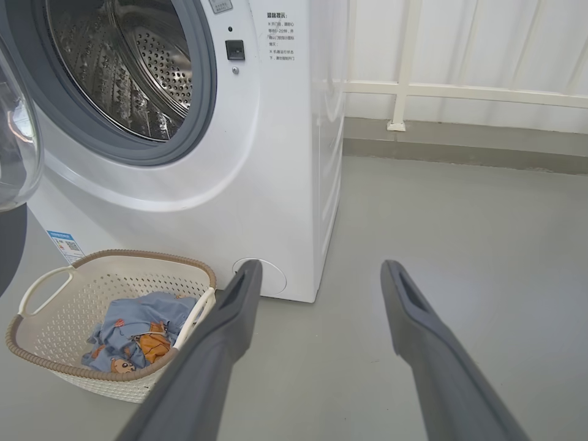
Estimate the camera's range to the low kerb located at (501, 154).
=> Close to 37.3 inches.
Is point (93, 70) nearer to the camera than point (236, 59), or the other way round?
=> That's point (236, 59).
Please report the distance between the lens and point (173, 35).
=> Maybe 22.3 inches.
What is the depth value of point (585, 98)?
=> 35.2 inches or so.
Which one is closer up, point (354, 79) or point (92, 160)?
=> Looks like point (92, 160).
